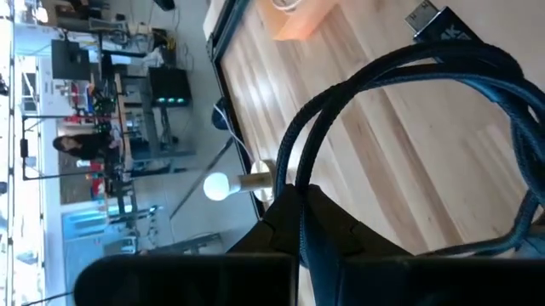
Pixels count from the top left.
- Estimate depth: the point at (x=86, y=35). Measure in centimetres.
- Depth: 402.6 cm.
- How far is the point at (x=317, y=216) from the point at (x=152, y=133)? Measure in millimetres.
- My estimate is 3885 mm.
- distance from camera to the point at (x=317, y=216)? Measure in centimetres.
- About 7.7 cm from the camera.
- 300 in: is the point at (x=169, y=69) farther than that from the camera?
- No
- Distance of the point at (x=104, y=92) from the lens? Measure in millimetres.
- It's 3719 mm away.
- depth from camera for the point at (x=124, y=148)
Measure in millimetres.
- Approximately 3383 mm.
